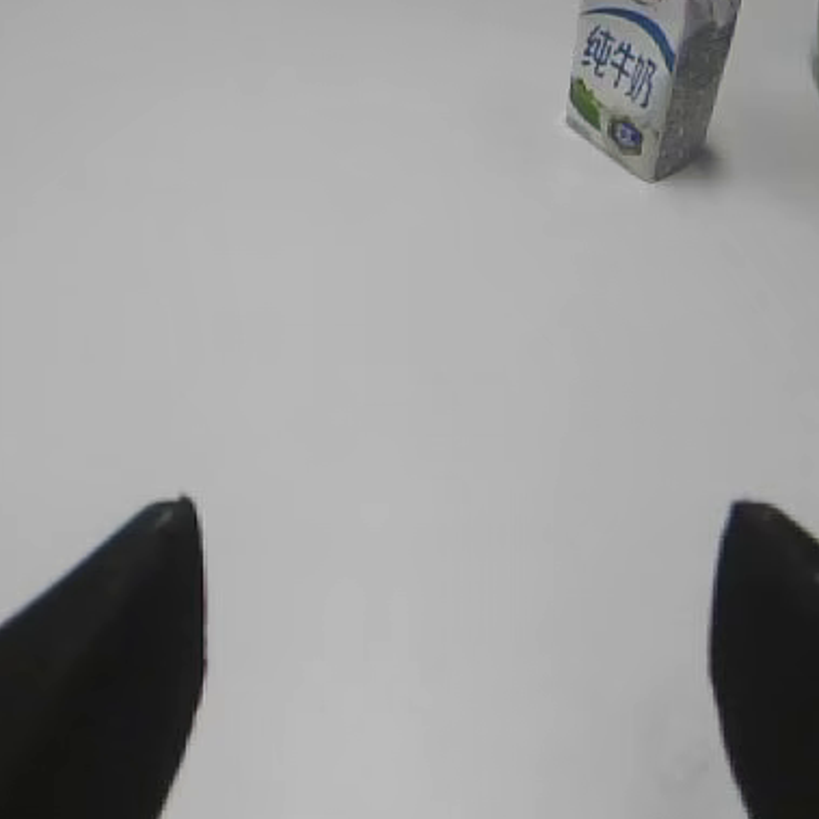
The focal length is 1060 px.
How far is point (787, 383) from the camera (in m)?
0.436
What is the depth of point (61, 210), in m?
0.508
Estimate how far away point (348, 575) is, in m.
0.379
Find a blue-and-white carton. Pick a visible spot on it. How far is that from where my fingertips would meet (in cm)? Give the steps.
Where the fingertips would meet: at (458, 586), depth ≈ 12.0 cm
Blue-and-white carton: at (660, 5), depth ≈ 46.1 cm
Forward = object depth - fingertip depth = 46.1 - 12.0 = 34.1 cm
Right of the fingertips ≈ 9.4 cm
Down from the fingertips ≈ -16.0 cm
Straight-line distance = sqrt(forward^2 + right^2 + down^2) = sqrt(34.1^2 + 9.4^2 + (-16.0)^2) = 38.8 cm
